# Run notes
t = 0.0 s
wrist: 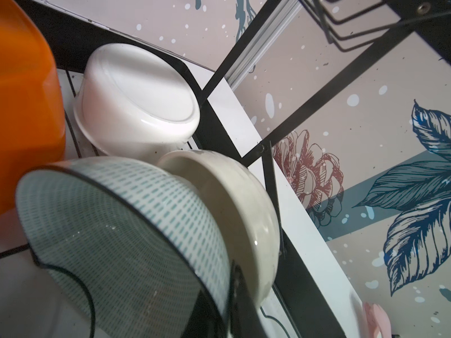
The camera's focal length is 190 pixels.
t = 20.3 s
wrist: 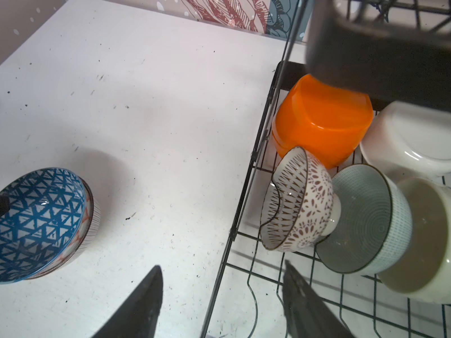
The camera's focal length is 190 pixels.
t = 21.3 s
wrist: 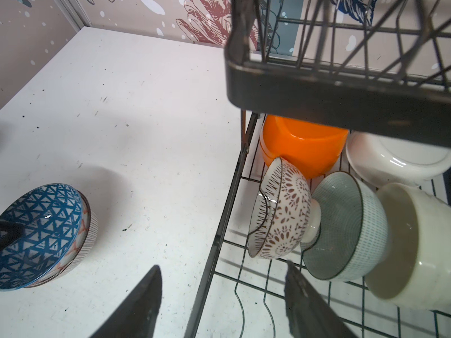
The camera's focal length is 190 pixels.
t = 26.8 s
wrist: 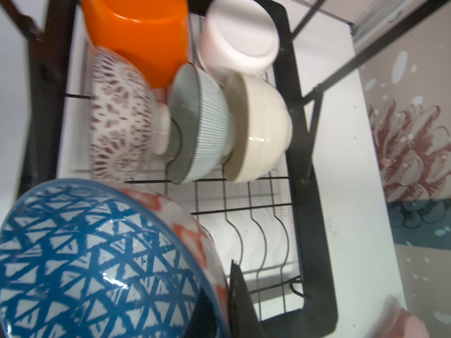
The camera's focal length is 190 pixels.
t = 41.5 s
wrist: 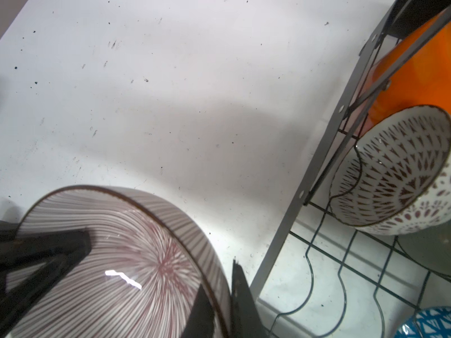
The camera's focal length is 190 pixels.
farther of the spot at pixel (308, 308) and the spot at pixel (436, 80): the spot at pixel (308, 308)
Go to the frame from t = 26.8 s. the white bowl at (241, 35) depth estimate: 232 mm
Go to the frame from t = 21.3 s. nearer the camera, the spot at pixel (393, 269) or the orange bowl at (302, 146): the spot at pixel (393, 269)
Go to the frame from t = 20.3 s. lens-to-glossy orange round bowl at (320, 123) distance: 213 mm
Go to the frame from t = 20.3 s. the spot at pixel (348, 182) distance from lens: 231 mm
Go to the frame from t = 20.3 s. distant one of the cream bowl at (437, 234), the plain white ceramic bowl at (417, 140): the plain white ceramic bowl
